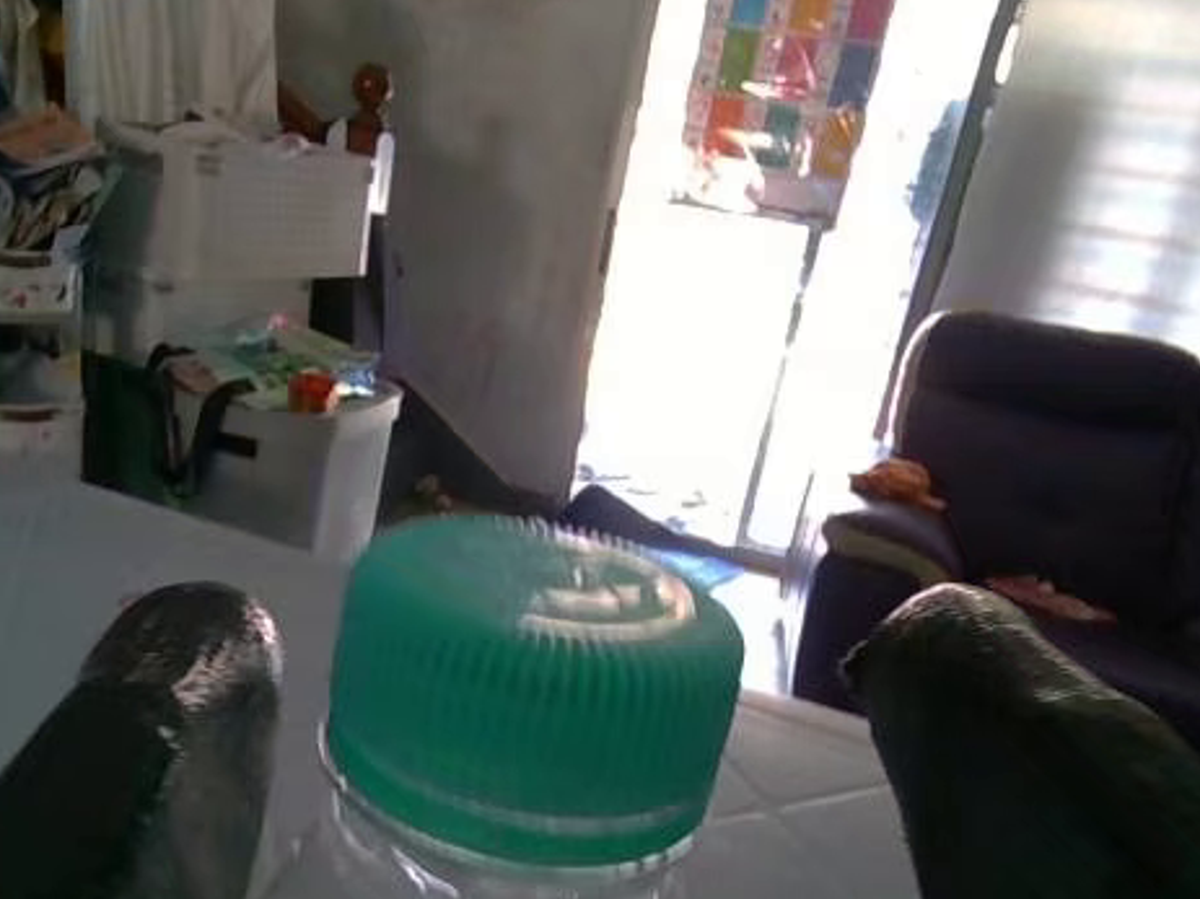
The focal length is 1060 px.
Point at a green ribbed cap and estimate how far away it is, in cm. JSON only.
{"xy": [537, 693], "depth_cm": 8.0}
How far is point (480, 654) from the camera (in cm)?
7.9
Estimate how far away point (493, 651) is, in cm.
7.9
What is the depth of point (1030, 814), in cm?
7.4
